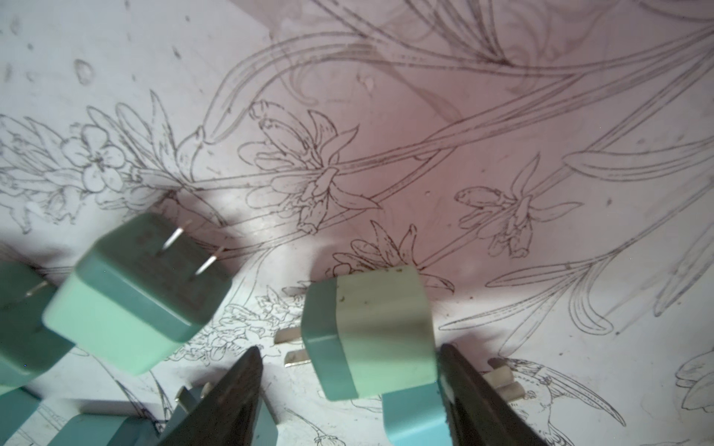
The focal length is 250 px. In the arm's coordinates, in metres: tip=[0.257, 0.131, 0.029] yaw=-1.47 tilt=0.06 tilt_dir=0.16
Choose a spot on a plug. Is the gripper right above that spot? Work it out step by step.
Plug: at (145, 288)
Going straight down, the gripper lands at: (353, 361)
Error right in the picture ≈ -0.065 m
Error up in the picture ≈ 0.034 m
Picture right, in the arm's axes = (cos(yaw), sin(yaw)) = (cos(-1.47), sin(-1.47)) = (0.101, -0.995)
Picture up, in the arm's axes = (-sin(yaw), cos(yaw)) = (0.995, 0.101)
Move = error right · picture right + error up · picture up = -0.065 · (0.101, -0.995) + 0.034 · (0.995, 0.101) = (0.027, 0.068) m
Target = tip + move = (0.257, 0.131) + (0.027, 0.068) = (0.284, 0.199) m
Distance to move = √(0.027² + 0.068²) = 0.073 m
Lined up (within 0.02 m)? 0.073 ≥ 0.02, so no
